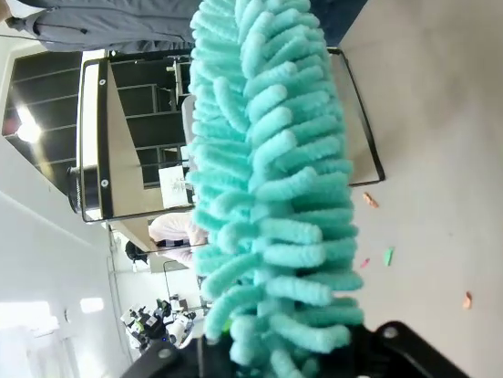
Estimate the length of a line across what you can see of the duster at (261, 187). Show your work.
Physical size ≈ 5.5 cm
Edge pixels: (195, 193), (348, 180)
Apparent size = √((348 − 195)² + (193 − 180)²) = 154 px
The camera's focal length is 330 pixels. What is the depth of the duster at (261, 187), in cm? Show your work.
Depth = focal length × physical size ÷ apparent size = 330 × 5.5 ÷ 154 = 11.8 cm
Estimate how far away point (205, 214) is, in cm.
11.6
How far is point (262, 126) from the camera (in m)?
0.111
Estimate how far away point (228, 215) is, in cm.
11.0
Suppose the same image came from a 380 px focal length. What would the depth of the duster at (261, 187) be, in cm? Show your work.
Depth = focal length × physical size ÷ apparent size = 380 × 5.5 ÷ 154 = 13.6 cm
